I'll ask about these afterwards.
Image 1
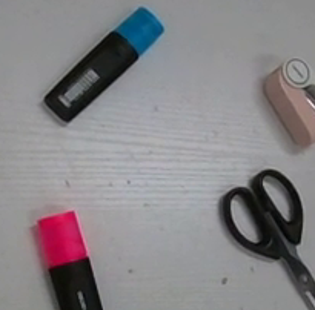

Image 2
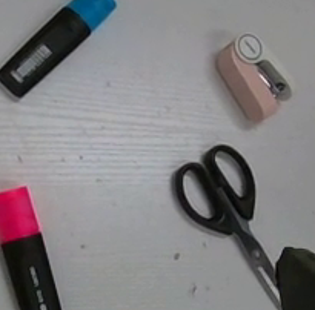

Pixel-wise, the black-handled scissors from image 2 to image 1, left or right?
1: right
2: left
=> 1
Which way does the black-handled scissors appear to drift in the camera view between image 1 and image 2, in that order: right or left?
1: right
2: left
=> 2
